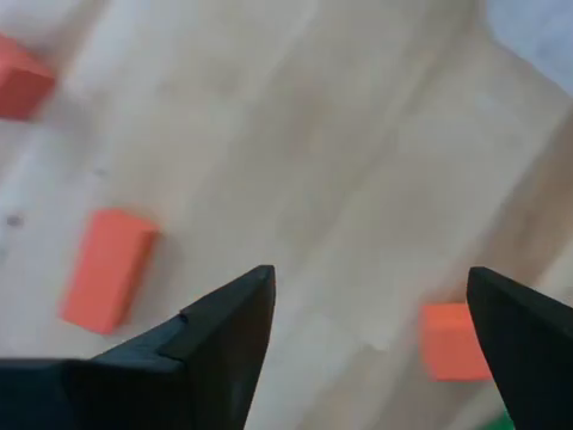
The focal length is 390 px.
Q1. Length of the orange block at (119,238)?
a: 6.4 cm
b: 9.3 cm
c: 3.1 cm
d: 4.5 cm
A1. a

